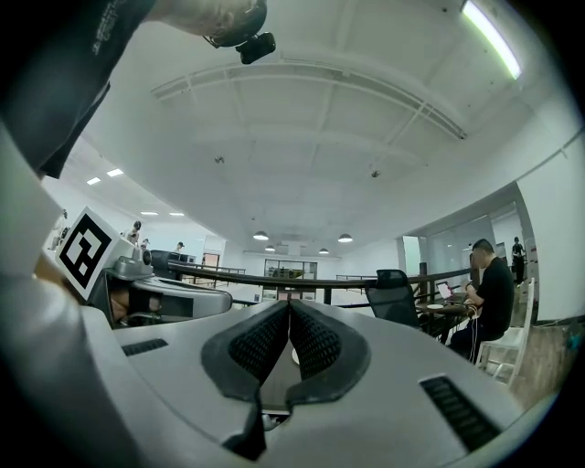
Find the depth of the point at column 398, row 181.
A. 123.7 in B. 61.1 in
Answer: A.
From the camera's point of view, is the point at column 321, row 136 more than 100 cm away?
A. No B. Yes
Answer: B.
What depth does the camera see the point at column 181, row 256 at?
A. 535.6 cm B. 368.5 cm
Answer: B.
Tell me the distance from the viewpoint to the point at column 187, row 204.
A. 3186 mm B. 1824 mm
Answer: A.
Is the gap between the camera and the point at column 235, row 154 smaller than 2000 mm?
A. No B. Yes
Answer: A.
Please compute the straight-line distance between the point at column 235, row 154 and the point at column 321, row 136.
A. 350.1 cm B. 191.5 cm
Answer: B.
